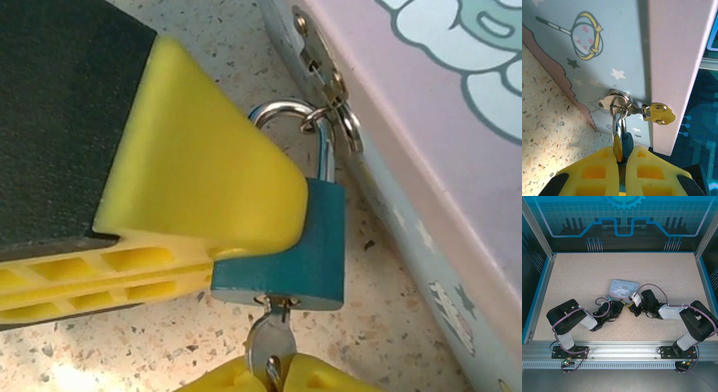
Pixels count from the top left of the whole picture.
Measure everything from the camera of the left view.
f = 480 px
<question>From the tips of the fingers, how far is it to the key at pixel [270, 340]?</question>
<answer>approximately 1.0 cm</answer>
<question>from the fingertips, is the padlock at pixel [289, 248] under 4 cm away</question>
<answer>yes</answer>
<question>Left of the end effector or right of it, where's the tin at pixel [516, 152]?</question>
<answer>right</answer>
